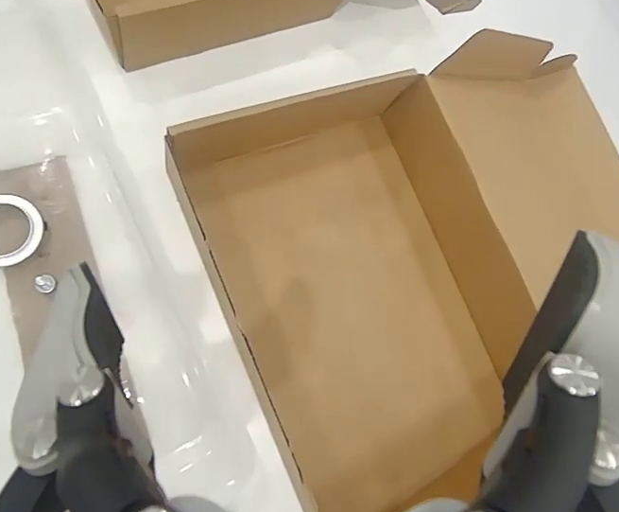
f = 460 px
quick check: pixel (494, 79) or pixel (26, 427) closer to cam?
Pixel (26, 427).
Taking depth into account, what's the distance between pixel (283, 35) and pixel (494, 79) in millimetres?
About 209 mm.
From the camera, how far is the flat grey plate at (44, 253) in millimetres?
About 321 mm.
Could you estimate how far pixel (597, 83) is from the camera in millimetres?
About 1664 mm.
